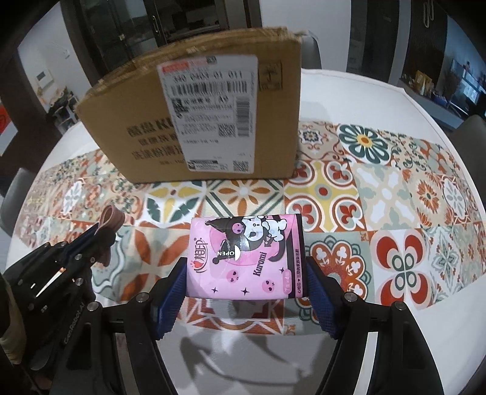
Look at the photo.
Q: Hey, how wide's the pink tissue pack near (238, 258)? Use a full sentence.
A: To fit around the pink tissue pack near (238, 258), the fingers should spread 4.8 cm.
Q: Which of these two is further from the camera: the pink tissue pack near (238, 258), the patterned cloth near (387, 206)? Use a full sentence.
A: Comparing the patterned cloth near (387, 206) and the pink tissue pack near (238, 258), the more distant object is the patterned cloth.
